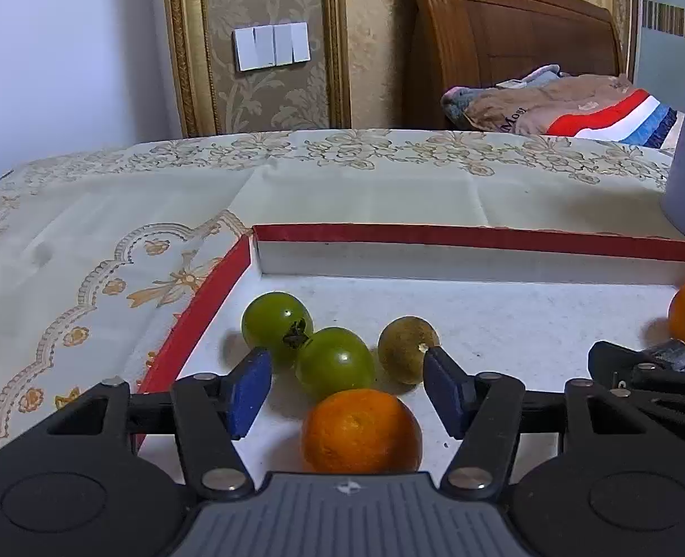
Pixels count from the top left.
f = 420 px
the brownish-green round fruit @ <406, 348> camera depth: 17.9 centimetres
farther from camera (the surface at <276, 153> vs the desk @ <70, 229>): the surface at <276, 153>
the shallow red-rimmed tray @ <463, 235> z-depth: 23.5 centimetres
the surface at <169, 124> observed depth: 77.9 centimetres
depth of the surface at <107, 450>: 6.3 centimetres
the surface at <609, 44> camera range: 169.1 centimetres
